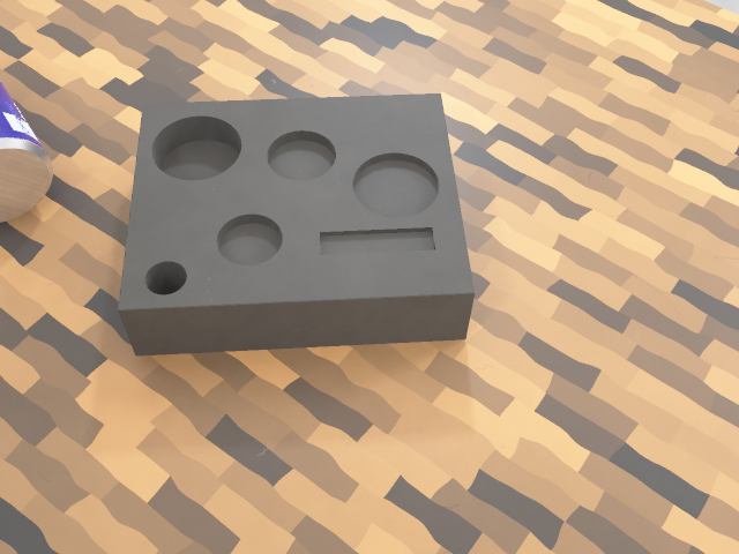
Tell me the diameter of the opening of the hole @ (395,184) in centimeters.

5 centimeters

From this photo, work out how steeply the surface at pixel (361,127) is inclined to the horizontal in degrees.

0 deg

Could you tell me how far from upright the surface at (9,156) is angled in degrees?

0 deg

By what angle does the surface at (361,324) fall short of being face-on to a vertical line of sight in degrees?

90 deg

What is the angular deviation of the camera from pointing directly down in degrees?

36 deg

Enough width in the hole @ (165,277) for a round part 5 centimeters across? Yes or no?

No

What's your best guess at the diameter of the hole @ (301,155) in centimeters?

4 centimeters

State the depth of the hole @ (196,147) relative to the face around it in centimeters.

2 centimeters

